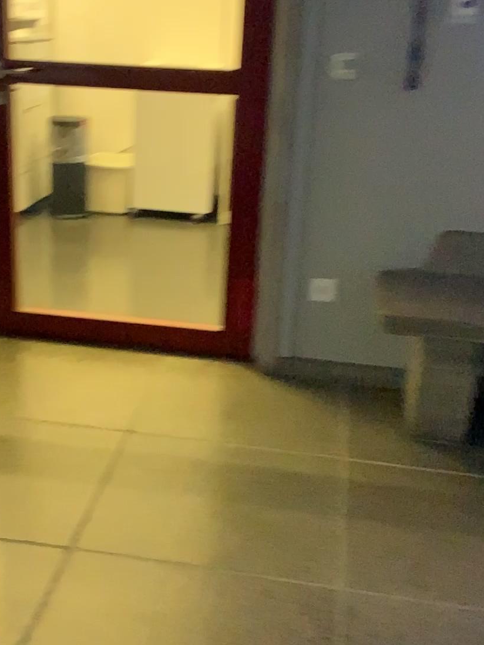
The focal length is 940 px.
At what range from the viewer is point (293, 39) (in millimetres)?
3192

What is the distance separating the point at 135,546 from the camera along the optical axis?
2444 mm

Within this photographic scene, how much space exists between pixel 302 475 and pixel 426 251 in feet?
3.26

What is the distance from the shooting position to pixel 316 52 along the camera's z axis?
3194 mm

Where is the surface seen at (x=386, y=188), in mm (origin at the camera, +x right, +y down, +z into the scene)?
(504, -467, 3316)

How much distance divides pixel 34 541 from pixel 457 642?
1066 millimetres

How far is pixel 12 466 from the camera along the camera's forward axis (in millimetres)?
2766

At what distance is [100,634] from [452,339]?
147 cm

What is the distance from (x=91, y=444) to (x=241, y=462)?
18.8 inches

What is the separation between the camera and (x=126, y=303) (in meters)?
3.85

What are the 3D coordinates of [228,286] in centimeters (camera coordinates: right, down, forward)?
(-6, -14, 366)

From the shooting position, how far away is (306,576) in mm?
2371

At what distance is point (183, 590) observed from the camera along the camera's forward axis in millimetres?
2286

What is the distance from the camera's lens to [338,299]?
11.4 feet

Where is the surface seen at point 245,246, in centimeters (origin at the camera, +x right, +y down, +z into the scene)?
(1, -29, 356)

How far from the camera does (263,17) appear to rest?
3279 millimetres
